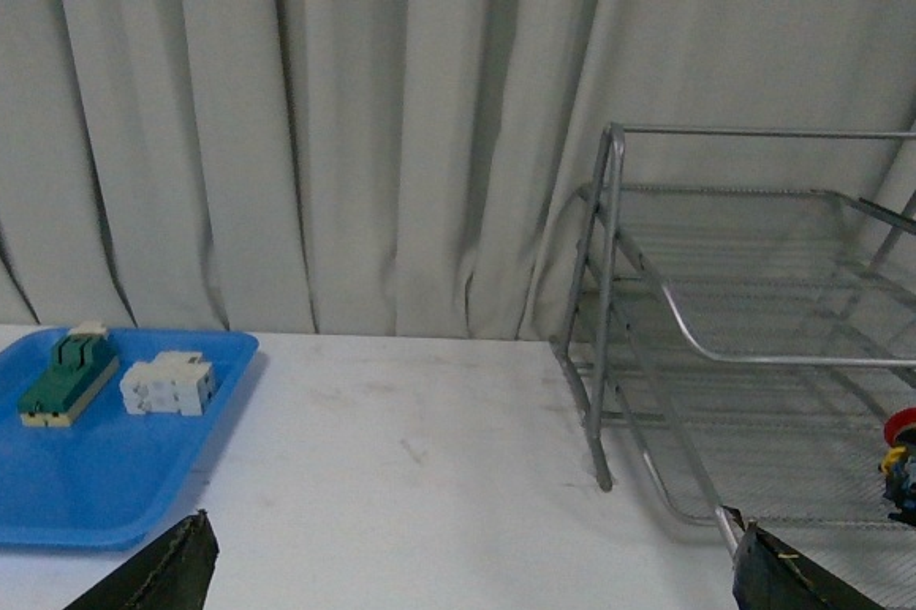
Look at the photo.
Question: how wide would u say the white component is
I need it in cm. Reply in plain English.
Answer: I'd put it at 8.3 cm.

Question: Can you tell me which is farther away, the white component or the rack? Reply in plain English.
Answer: The white component lies farther out.

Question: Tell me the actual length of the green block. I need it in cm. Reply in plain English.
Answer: About 12.2 cm, I think.

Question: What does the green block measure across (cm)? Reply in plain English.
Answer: 5.4 cm or so.

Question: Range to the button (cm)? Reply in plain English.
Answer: About 37.0 cm.

